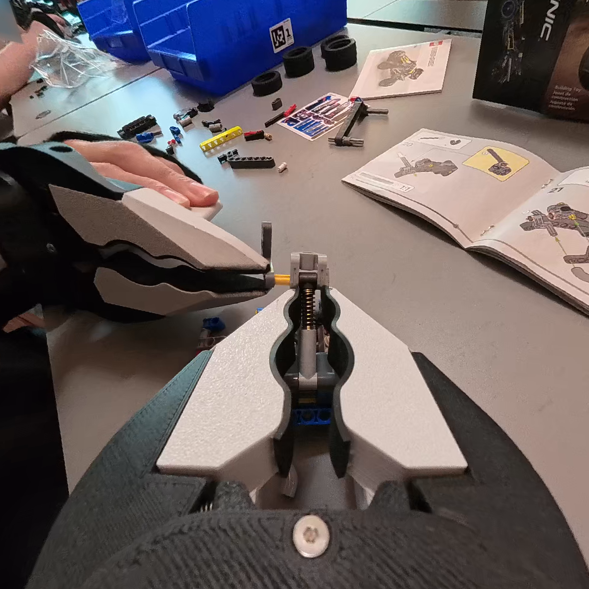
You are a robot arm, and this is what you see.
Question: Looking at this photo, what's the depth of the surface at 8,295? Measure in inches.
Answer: 9.6 inches.

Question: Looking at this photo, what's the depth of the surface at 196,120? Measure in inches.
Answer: 18.7 inches.

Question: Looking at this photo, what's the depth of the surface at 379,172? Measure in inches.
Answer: 11.1 inches.

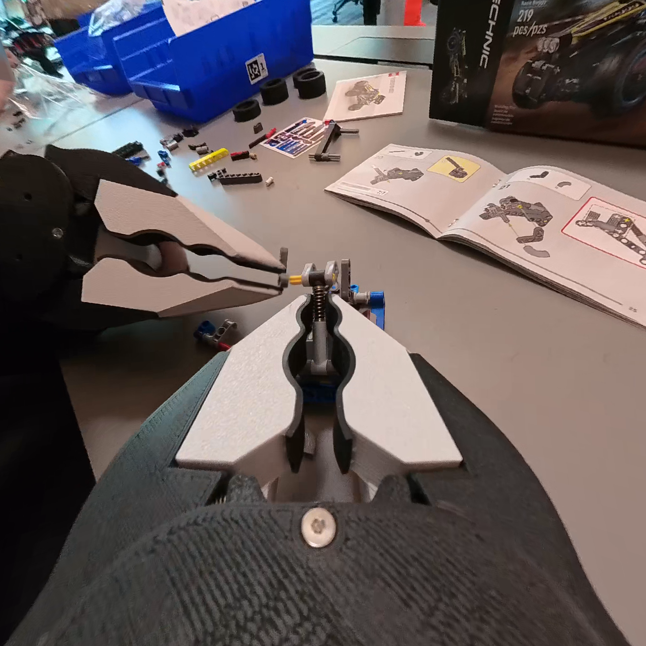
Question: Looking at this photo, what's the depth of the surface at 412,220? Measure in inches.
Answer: 9.6 inches.

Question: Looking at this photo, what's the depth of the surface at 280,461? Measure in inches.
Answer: 2.8 inches.

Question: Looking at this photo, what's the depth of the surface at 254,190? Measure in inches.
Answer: 13.1 inches.

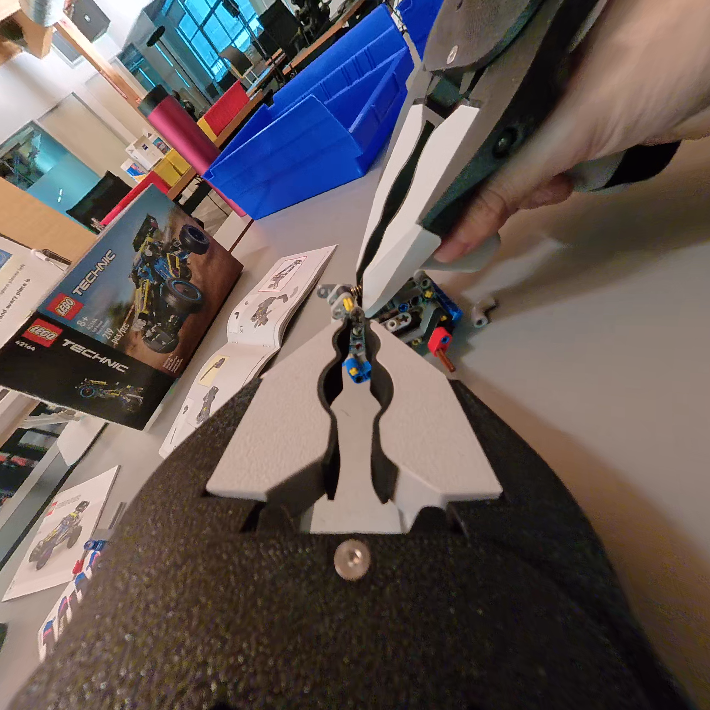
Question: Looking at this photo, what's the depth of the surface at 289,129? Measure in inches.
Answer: 14.1 inches.

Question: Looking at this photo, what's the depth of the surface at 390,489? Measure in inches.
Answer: 2.8 inches.

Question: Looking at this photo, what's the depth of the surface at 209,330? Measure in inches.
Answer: 15.8 inches.

